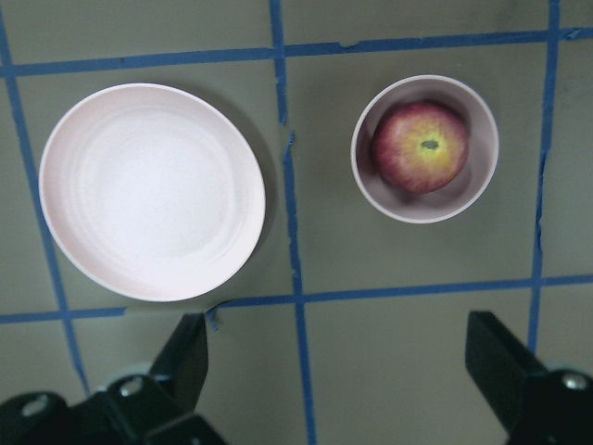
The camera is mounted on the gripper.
The apple @ <419, 144> is roughly 7 centimeters across.
The physical width of the plate @ <153, 195> comes out to 20 centimeters.
Along the camera's viewing axis, the apple @ <419, 144> is 34 centimeters out.
The true width of the bowl @ <435, 206> is 12 centimeters.
In this image, the depth of the plate @ <153, 195> is roughly 41 centimeters.
